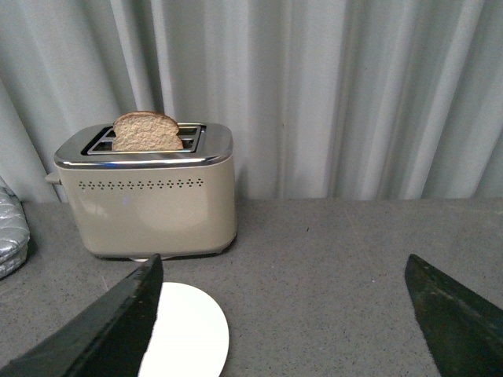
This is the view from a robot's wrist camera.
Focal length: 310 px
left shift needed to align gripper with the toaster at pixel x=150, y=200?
Yes.

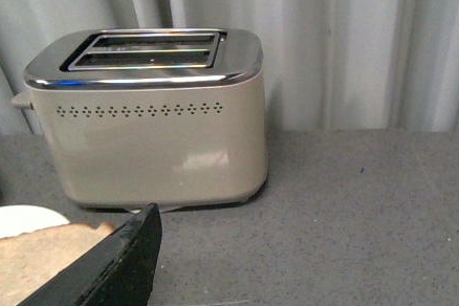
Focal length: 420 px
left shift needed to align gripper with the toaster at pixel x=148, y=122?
Yes.

